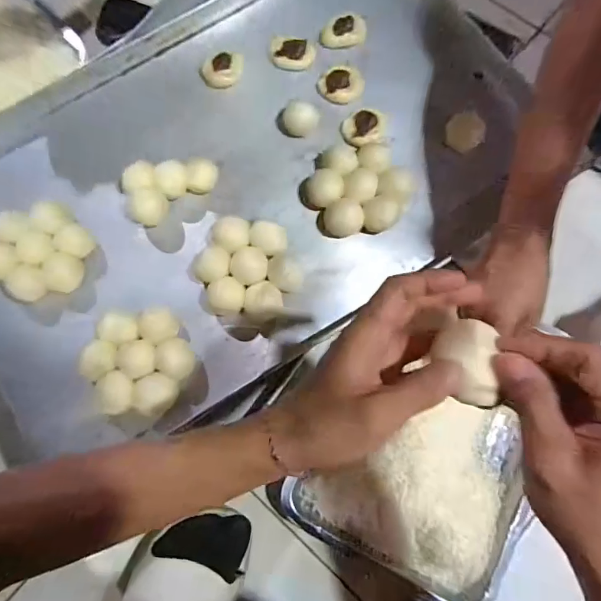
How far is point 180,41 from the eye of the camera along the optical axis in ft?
1.92

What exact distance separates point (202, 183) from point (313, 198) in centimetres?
14.0

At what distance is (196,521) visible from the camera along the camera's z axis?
0.49 m

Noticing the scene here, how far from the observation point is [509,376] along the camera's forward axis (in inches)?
9.93

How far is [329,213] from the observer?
51.0 centimetres

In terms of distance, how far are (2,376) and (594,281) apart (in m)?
0.76

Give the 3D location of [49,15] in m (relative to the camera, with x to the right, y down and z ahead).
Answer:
(-0.383, -0.434, 0.666)

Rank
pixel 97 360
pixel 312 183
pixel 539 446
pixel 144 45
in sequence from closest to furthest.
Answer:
1. pixel 539 446
2. pixel 97 360
3. pixel 312 183
4. pixel 144 45

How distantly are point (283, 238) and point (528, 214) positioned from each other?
0.25 metres

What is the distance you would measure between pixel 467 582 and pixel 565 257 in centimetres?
45.0

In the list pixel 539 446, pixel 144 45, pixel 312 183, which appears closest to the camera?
pixel 539 446

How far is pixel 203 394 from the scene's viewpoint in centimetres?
47.4

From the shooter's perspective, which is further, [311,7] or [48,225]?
[311,7]

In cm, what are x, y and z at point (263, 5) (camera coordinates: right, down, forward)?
(-5.1, -40.4, 60.3)

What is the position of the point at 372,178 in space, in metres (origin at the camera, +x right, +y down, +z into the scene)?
(0.084, -0.143, 0.516)

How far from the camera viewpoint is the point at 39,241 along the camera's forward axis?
1.605 ft

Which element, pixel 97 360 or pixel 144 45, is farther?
pixel 144 45

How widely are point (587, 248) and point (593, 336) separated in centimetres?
13.8

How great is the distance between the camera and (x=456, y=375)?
25.4 centimetres

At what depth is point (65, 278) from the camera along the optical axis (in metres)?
0.50

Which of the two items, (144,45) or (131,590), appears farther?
(144,45)

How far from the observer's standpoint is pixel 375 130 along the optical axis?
54.5 cm

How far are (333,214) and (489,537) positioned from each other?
1.306ft
